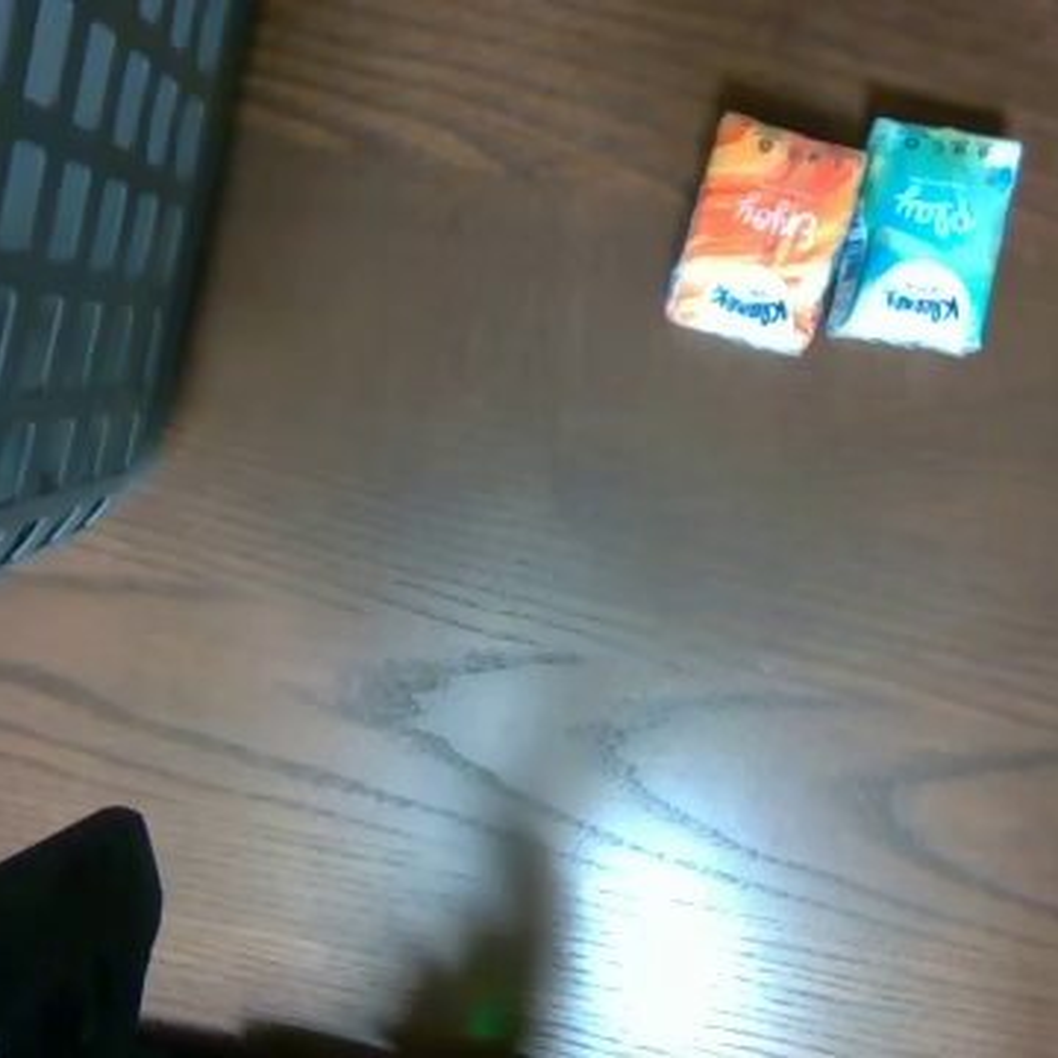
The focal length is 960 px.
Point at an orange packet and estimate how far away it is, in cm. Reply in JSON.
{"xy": [771, 216], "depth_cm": 33.1}
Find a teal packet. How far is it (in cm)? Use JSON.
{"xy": [924, 245], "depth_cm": 32.5}
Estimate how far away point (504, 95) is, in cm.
36.0
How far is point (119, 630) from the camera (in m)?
0.397
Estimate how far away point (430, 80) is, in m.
0.361
